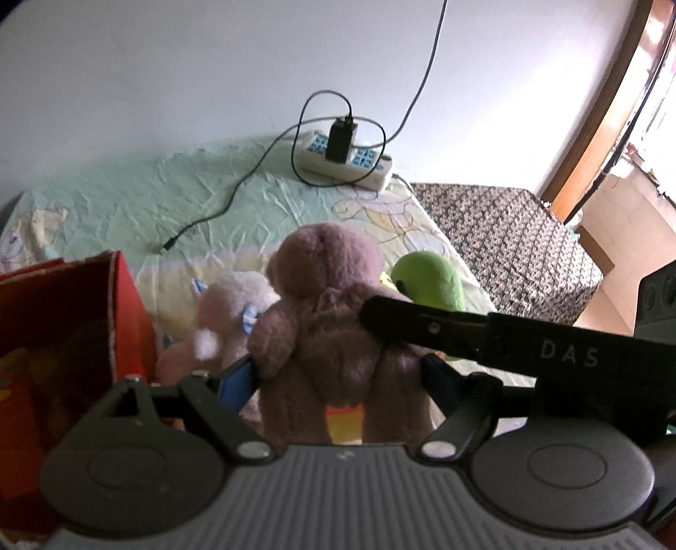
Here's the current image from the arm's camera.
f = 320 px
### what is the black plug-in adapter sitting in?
the white power strip

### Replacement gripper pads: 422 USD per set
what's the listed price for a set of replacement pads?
422 USD

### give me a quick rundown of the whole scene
A black gripper is in the foreground with a mauve-pink plush between its jaws, and more soft toys sit behind it on a pale printed sheet. A red open box is on the left. A white power strip with a black plug and cable lies near the wall at the back.

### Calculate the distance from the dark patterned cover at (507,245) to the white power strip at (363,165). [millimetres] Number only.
481

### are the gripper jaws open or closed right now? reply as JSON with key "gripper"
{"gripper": "open"}

